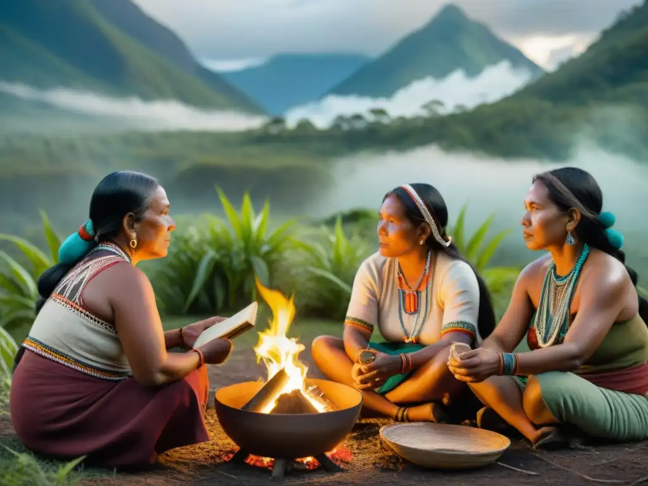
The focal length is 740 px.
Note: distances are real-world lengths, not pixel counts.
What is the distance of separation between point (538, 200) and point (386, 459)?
1.41 meters

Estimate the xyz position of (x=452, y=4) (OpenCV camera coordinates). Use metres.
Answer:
(1.71, -3.17, 9.82)

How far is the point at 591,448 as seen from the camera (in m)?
3.39

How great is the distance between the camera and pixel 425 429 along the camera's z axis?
11.6ft

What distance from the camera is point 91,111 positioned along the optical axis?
382 inches

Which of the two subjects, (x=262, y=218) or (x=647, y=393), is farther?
(x=262, y=218)

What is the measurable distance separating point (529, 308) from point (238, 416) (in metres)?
1.66

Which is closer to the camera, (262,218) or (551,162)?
(262,218)

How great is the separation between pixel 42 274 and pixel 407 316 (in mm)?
1860

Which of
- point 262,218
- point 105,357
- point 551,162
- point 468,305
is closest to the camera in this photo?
point 105,357

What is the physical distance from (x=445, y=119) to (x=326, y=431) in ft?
24.7

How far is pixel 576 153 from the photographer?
9.49m

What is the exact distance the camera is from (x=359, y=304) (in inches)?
159

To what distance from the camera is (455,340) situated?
370 centimetres

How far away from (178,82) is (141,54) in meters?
0.61

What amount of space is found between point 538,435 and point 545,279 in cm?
77

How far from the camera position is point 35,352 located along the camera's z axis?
10.1 feet

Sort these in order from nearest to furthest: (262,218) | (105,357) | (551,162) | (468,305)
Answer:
(105,357) < (468,305) < (262,218) < (551,162)

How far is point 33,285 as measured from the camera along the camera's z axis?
20.1ft

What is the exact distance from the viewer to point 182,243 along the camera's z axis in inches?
275

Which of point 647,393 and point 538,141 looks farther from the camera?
point 538,141

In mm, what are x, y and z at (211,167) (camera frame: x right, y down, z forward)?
(-1484, -999, 9766)

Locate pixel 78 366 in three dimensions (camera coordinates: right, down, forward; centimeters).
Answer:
(-102, 51, 306)
